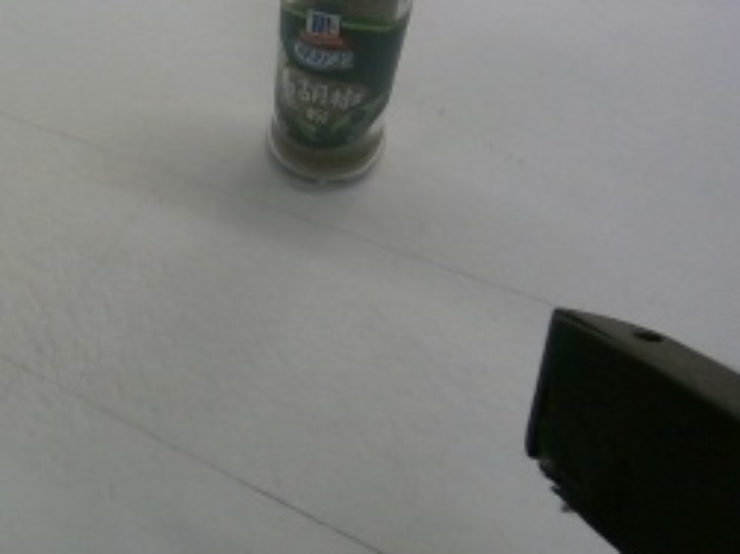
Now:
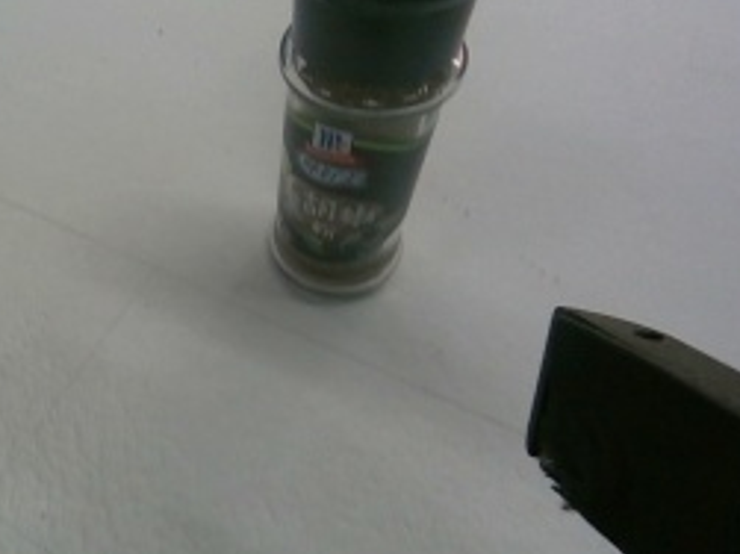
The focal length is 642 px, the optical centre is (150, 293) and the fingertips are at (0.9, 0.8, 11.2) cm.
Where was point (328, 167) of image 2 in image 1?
[319, 51]
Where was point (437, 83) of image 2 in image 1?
out of view
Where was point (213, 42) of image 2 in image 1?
out of view
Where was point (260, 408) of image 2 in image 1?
[266, 277]
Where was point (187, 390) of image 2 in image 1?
[201, 267]
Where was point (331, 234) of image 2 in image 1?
[323, 119]
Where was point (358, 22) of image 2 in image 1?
out of view
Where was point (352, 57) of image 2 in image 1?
out of view
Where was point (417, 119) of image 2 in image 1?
out of view
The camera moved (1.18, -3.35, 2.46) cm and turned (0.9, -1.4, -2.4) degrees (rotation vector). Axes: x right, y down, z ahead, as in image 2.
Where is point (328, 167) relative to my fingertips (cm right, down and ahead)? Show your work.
Match in image 1: (319, 51)
Lens distortion: small
Corrected for the turn = (319, 51) rotated by (-0.9, 1.4, 2.4) degrees = (345, 68)
Disparity in y = 68 - 167 = -99 px
Pixels from centre = 68 - 293 = -225 px
Depth = (focal length * move down - pixels from centre * move ahead) / disparity = (642 * (-3.35) - (-225) * 2.46) / (-99) = (-2150.7 - (-553.5)) / (-99) = -1597.2 / (-99) = 16.1 cm
Right of the camera = (x - centre x) * depth / focal length = (328 - 150) * 16.1 / 642 = 4.5 cm
Down from the camera = (y - centre y) * depth / focal length = (167 - 293) * 16.1 / 642 = -3.2 cm
Offset = (right, down, depth) - fingertips = (4.5, -3.2, 16.1) - (0.9, 0.8, 11.2) = (3.6, -4.0, 4.9) cm
Would closing now pinch that exact spot? no
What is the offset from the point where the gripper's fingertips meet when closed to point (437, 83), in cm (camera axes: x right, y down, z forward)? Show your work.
Match in image 1: out of view, so can't triangulate
Depth by eye ~ 14.0 cm
Right of the camera = (x - centre x) * depth / focal length = (437 - 150) * 14.0 / 642 = 6.3 cm
Down from the camera = (y - centre y) * depth / focal length = (83 - 293) * 14.0 / 642 = -4.6 cm
Offset = (right, down, depth) - fingertips = (6.3, -4.6, 14.0) - (0.9, 0.8, 11.2) = (5.4, -5.4, 2.8) cm
Would closing now pinch that exact spot? no
